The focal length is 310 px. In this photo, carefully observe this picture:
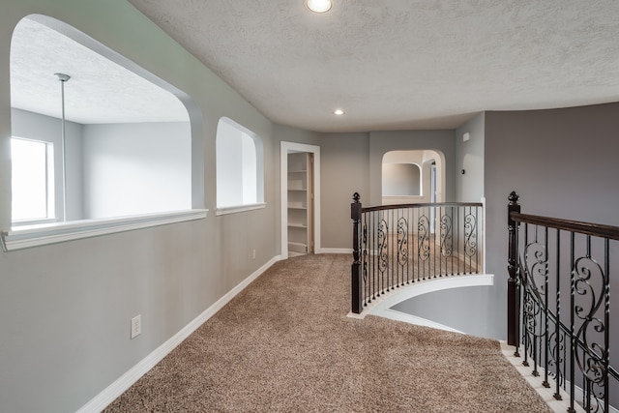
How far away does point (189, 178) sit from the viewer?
17.4 ft

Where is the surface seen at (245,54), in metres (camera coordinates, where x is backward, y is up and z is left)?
(-2.54, 1.23, 0.52)

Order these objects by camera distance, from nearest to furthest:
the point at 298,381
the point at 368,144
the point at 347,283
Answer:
the point at 298,381 → the point at 347,283 → the point at 368,144

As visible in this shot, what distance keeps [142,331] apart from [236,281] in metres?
1.56

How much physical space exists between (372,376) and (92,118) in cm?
540

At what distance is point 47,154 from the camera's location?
4781mm

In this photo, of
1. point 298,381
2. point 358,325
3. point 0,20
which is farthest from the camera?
point 358,325

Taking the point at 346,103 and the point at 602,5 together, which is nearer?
the point at 602,5

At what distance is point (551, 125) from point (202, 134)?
4.57 meters

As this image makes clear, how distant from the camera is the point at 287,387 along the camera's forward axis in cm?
183

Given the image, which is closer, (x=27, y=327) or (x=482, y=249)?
(x=27, y=327)

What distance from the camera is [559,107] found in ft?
13.9

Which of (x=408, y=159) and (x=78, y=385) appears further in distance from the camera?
(x=408, y=159)

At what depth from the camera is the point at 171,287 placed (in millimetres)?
2301

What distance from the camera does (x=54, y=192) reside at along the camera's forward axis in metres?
4.84

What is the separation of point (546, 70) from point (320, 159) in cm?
370

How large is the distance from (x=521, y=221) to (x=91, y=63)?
12.0 feet

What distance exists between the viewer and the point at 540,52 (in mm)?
2523

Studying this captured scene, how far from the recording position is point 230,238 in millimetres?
3377

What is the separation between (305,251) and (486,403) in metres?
4.44

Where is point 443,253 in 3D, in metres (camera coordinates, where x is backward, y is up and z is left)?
(-5.80, -0.88, -2.48)

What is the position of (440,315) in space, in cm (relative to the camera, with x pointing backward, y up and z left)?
(-450, -157, -188)

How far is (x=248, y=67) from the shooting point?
2799mm
